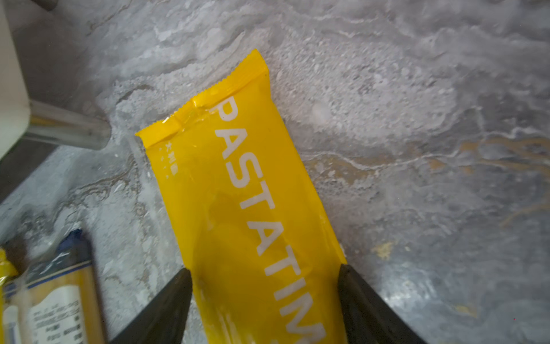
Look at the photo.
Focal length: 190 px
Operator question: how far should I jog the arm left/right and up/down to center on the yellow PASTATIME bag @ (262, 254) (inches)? Right 0.1 in, up 0.2 in
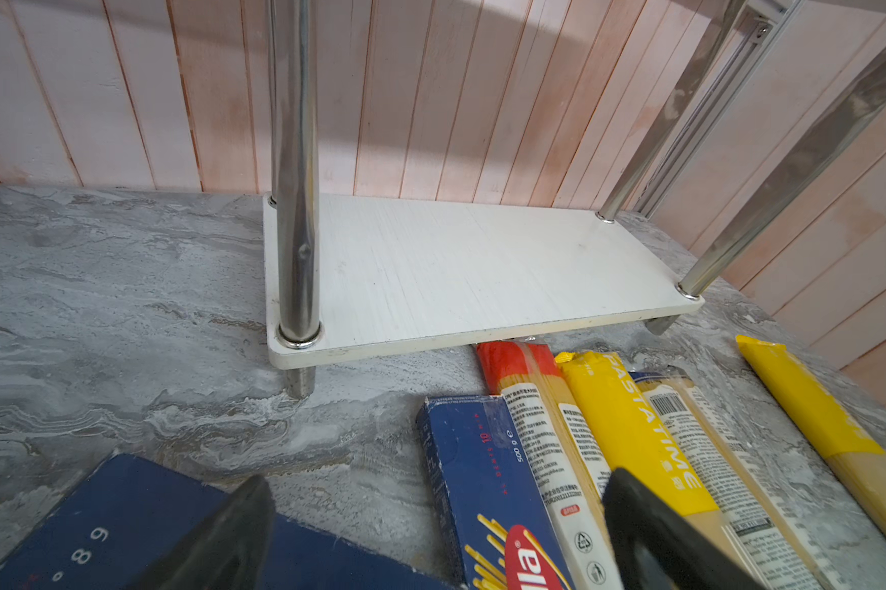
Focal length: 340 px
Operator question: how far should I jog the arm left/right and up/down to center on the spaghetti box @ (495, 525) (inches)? Right 1.5 in, down 4.9 in
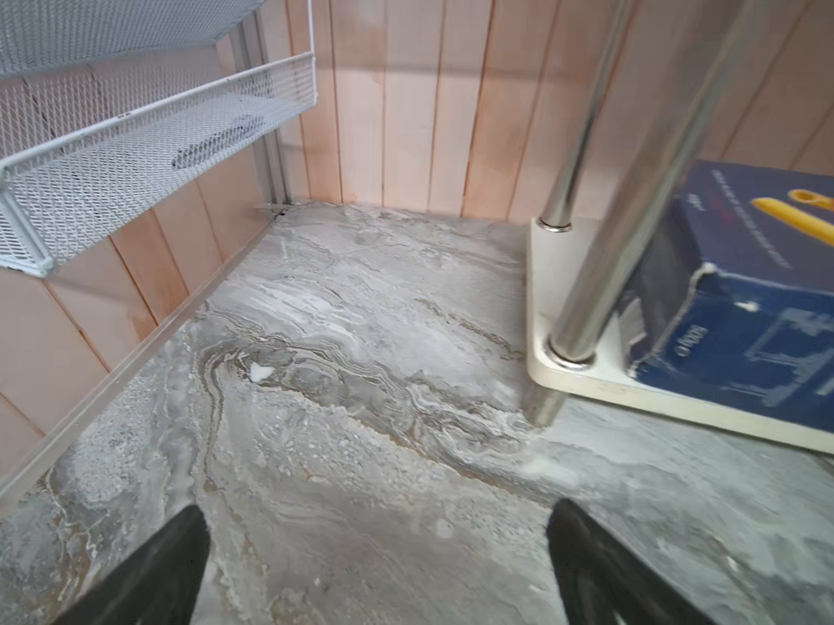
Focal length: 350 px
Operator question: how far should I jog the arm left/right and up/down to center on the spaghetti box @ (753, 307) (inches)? Right 6.7 in, up 1.0 in
